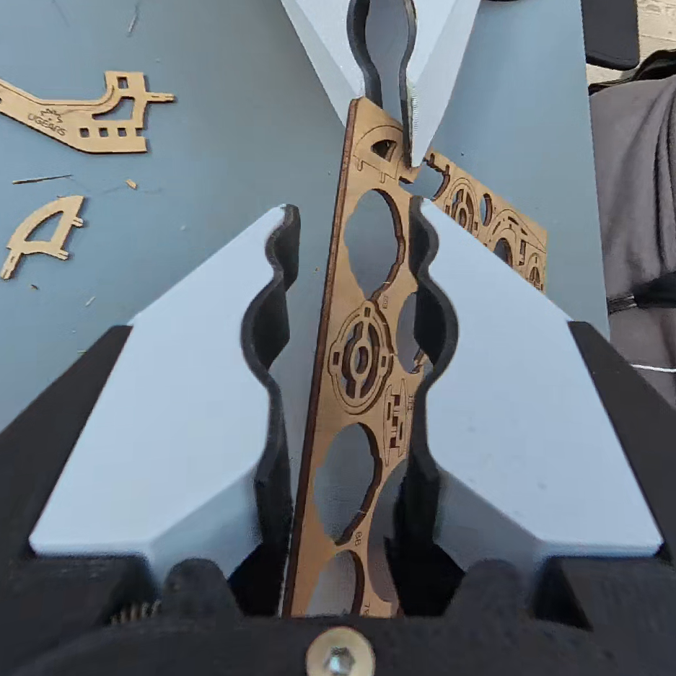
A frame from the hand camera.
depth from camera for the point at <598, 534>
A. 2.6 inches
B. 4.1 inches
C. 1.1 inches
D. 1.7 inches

A

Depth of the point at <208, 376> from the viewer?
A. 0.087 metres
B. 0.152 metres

A

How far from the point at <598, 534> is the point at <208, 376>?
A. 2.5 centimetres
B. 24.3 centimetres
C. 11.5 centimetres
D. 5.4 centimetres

D

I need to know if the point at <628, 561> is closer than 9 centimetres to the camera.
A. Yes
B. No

A

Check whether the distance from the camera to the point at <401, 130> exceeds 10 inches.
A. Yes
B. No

B

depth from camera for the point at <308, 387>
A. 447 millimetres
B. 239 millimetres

B

